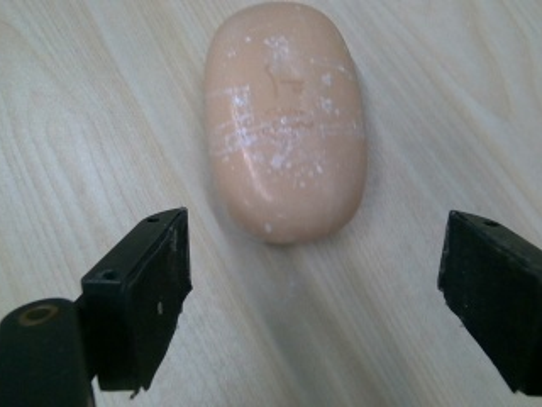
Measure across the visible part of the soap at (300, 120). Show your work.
Real size ≈ 5.5 cm
Edges: (207, 130), (362, 114)
Size in the image = √((362 − 207)² + (130 − 114)²) = 156 px
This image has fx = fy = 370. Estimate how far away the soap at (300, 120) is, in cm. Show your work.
Depth = focal length × real size / size in the image = 370 × 5.5 / 156 = 13.0 cm
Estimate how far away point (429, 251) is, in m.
0.145
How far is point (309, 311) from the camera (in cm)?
14.3
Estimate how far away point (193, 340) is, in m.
0.141
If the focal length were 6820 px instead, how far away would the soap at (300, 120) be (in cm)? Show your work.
Depth = focal length × real size / size in the image = 6820 × 5.5 / 156 = 240.4 cm
